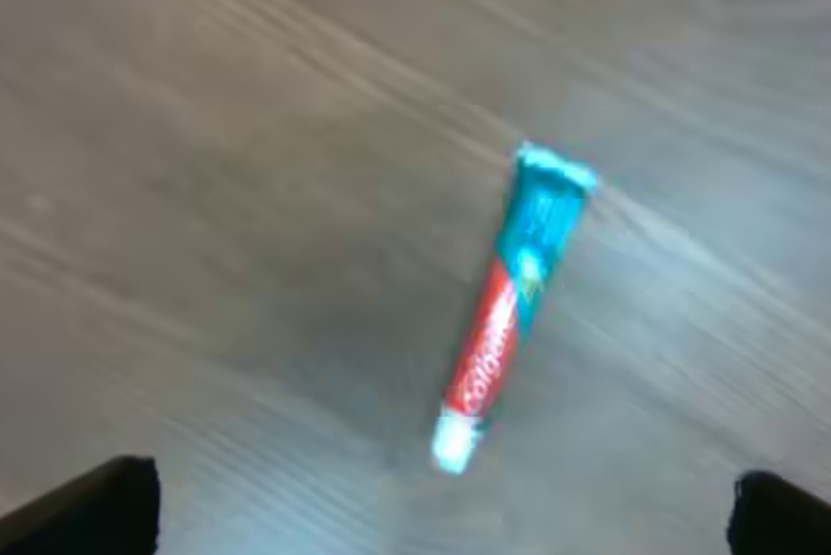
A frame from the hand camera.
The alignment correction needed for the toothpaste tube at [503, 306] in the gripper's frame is 0.027 m to the right and 0.065 m down.
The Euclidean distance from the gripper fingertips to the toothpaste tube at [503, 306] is 0.186 m.
